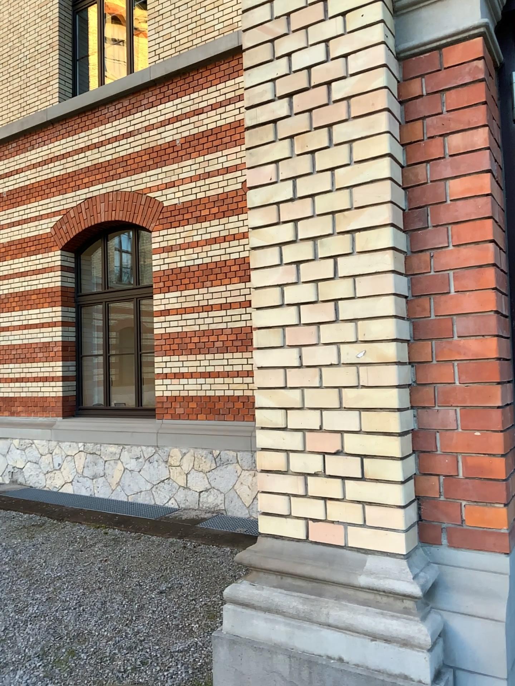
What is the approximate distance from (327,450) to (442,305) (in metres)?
0.57

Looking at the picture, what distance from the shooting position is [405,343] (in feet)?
5.78

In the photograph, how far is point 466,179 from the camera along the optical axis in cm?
172

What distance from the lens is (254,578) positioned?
1.87 m

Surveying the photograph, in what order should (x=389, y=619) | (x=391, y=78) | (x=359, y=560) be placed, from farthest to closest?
(x=391, y=78) → (x=359, y=560) → (x=389, y=619)

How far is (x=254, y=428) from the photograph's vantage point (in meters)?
1.96

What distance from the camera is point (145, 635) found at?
350 cm

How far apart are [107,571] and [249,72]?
12.9 feet

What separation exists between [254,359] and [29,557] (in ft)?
12.6

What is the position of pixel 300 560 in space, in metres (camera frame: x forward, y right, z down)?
(1.79, 0.14, 0.71)

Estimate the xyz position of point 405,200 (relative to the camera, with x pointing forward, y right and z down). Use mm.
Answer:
(1811, 473, -428)

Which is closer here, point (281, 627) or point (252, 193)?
point (281, 627)

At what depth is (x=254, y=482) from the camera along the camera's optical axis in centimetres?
196

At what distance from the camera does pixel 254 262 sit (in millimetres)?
1972

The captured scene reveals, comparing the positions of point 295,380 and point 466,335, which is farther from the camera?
point 295,380

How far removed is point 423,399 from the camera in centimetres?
177

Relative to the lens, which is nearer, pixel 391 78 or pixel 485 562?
pixel 485 562

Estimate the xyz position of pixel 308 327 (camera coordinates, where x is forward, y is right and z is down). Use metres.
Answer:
(1.85, 0.17, -0.03)

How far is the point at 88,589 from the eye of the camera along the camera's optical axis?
164 inches

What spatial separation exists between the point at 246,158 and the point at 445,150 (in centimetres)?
67

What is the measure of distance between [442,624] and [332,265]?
110cm

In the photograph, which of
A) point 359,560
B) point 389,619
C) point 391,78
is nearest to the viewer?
point 389,619

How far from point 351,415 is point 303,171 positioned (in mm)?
805
